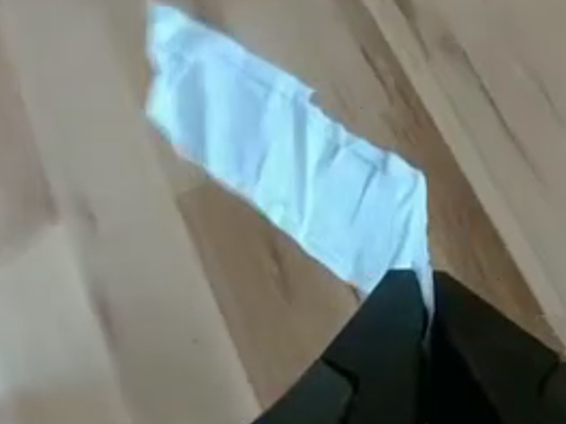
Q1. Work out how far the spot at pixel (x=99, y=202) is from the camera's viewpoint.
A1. ~25.4 cm

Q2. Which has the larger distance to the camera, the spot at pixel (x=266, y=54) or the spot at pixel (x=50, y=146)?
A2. the spot at pixel (x=50, y=146)

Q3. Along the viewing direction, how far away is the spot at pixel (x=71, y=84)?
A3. ~27.0 cm

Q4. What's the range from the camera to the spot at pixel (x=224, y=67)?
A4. ~23.6 cm

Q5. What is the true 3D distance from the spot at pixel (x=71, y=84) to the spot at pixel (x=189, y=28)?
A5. ~5.4 cm

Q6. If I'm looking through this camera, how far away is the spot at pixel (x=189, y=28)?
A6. ~24.8 cm

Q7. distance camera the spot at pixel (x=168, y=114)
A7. ~24.2 cm

